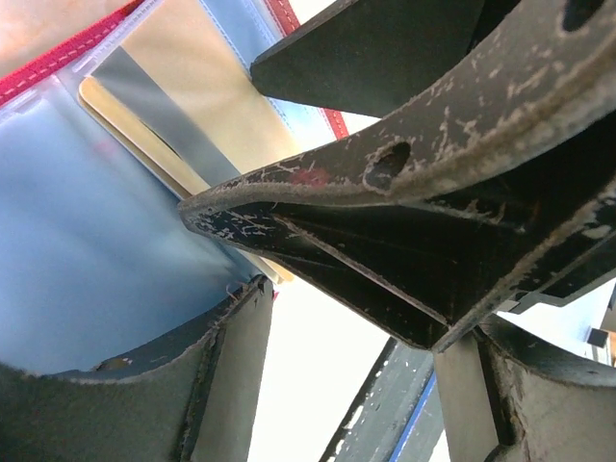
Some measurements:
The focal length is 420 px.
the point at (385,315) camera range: 11.0 cm.
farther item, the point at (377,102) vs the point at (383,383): The point at (383,383).
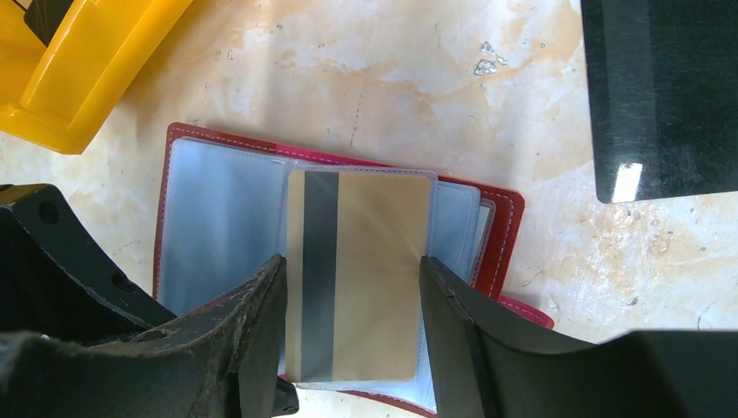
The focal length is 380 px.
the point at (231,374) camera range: 7.9 cm.
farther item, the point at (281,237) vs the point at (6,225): The point at (281,237).
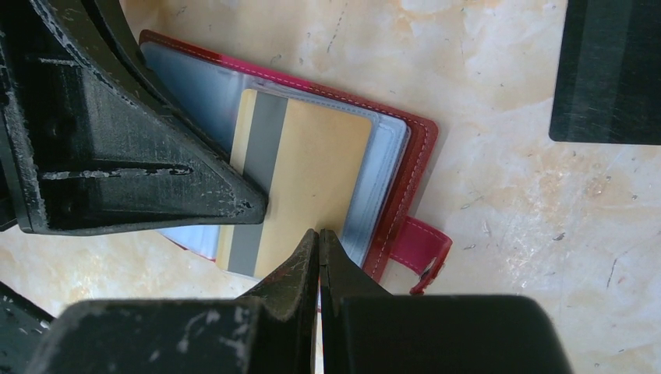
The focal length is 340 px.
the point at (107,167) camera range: 12.5 cm.
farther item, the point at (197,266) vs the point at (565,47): The point at (197,266).
